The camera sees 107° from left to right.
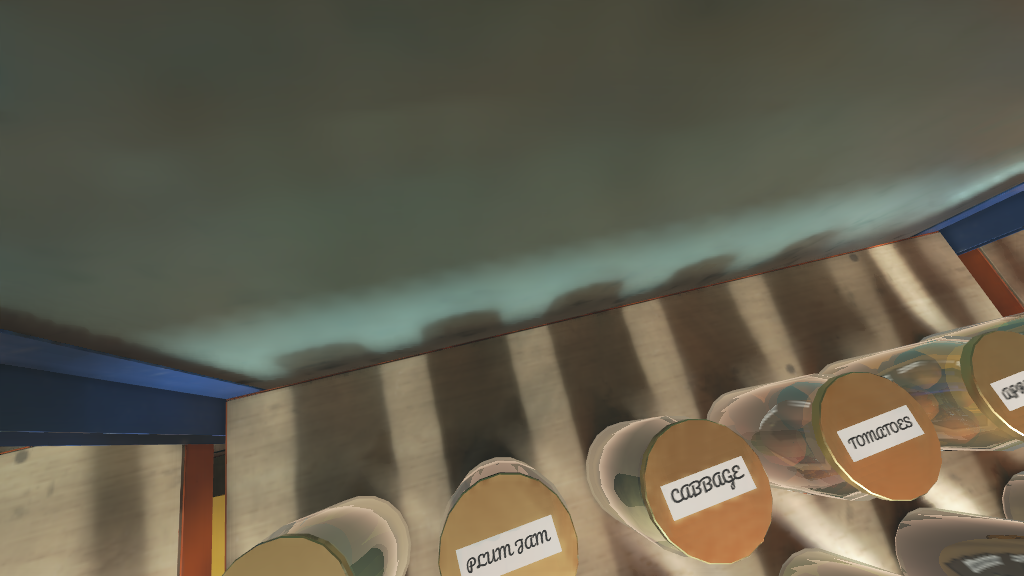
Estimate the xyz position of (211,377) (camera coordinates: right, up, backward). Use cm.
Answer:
(-25.5, -7.6, -32.6)

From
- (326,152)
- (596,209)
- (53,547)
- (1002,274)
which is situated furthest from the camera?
(1002,274)

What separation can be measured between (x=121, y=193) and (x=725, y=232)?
39.8 cm

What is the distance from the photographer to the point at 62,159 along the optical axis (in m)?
0.126

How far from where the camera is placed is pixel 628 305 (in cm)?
45.4

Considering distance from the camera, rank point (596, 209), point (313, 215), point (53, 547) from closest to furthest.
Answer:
point (313, 215)
point (596, 209)
point (53, 547)

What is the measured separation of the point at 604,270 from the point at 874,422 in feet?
0.720

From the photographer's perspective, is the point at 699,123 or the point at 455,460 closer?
the point at 699,123

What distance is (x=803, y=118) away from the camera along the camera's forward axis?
213 millimetres

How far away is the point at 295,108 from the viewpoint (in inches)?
5.13

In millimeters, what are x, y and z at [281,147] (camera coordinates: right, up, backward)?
(-86, 52, -143)

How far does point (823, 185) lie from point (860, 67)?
14.8cm

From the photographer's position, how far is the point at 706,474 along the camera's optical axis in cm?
24.9

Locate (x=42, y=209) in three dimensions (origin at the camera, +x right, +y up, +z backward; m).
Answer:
(-0.173, 0.029, -0.142)

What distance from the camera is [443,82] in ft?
0.444

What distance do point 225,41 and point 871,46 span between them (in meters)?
0.254

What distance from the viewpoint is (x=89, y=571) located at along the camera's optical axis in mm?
334

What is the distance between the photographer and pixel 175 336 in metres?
0.263

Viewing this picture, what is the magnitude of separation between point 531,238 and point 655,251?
0.477 ft

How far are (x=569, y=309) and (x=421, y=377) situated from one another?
0.609 feet

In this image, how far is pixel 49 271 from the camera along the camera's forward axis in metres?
0.173

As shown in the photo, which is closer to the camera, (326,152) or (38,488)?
(326,152)

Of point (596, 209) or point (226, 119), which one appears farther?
point (596, 209)
